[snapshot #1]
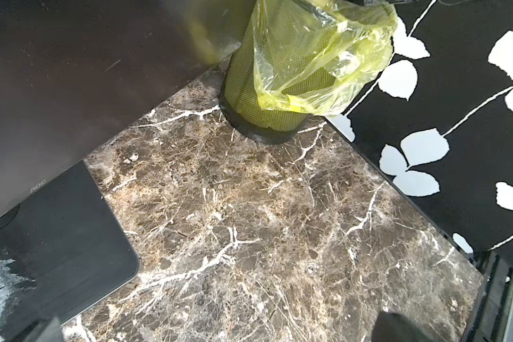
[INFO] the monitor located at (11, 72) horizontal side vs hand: left
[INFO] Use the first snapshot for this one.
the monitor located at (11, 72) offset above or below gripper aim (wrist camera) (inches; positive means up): 1.8
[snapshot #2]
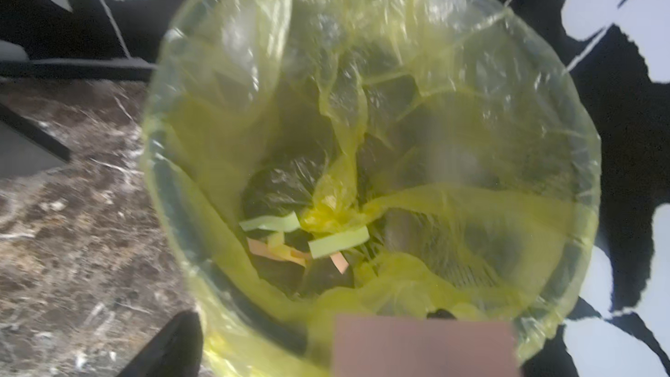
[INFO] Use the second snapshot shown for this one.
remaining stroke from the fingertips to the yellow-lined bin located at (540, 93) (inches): 4.7
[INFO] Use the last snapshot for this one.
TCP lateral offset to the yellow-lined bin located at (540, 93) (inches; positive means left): -5.5
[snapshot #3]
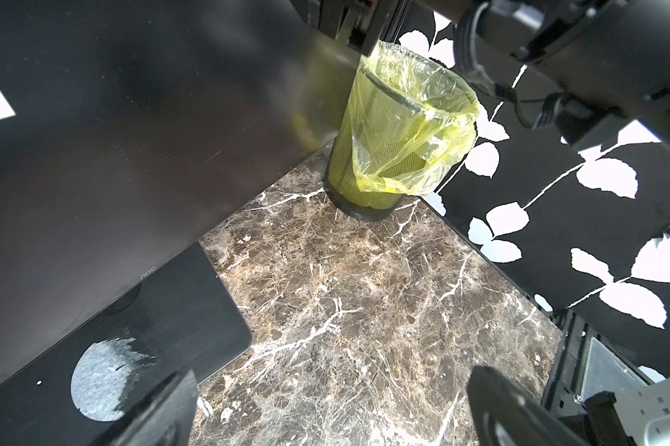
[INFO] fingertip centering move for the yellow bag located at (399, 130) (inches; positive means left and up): [-4.4, 0.6]
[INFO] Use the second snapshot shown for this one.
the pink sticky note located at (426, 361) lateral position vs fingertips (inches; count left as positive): -1.1
